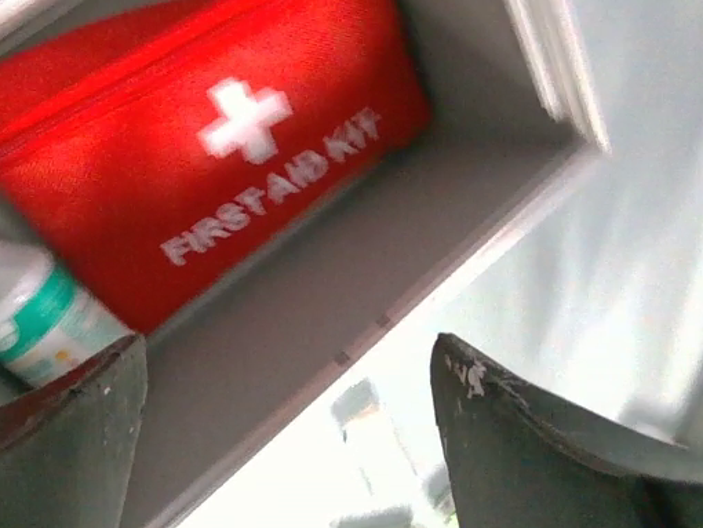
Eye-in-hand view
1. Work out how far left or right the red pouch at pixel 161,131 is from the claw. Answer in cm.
5.0 left
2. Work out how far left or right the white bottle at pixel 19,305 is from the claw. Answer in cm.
10.3 left
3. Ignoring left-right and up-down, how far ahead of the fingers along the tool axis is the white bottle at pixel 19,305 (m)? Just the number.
0.055
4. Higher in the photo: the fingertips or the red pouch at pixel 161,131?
the red pouch at pixel 161,131
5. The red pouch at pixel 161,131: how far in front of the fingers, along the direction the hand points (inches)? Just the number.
4.3
